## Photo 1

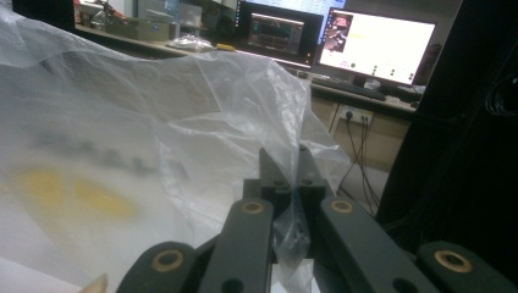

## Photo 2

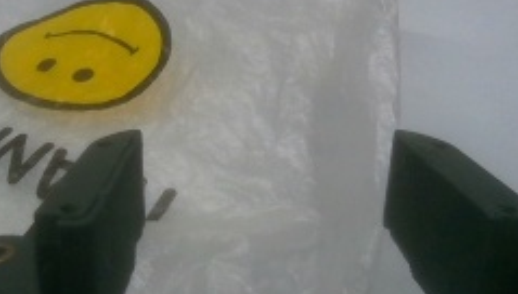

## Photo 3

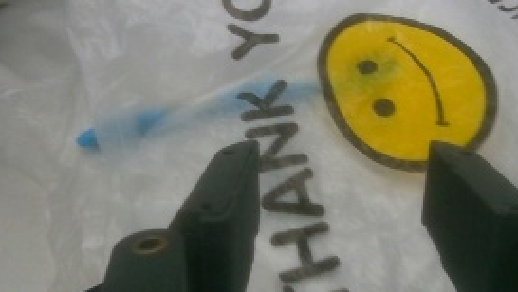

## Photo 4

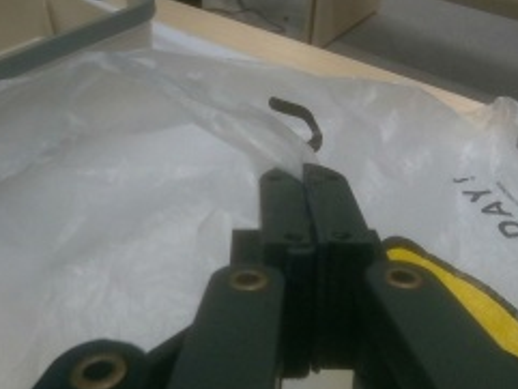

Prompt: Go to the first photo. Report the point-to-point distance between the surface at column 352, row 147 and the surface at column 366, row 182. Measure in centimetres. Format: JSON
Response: {"value_cm": 24}

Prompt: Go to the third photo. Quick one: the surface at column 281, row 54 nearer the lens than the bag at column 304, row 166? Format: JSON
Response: {"value": false}

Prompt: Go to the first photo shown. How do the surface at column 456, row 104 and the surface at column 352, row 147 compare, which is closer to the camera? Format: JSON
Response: {"value": "surface at column 456, row 104"}

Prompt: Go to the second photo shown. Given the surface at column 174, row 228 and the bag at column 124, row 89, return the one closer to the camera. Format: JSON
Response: {"value": "surface at column 174, row 228"}

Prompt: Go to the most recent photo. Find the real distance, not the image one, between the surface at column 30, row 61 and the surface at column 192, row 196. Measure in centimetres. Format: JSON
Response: {"value_cm": 14}

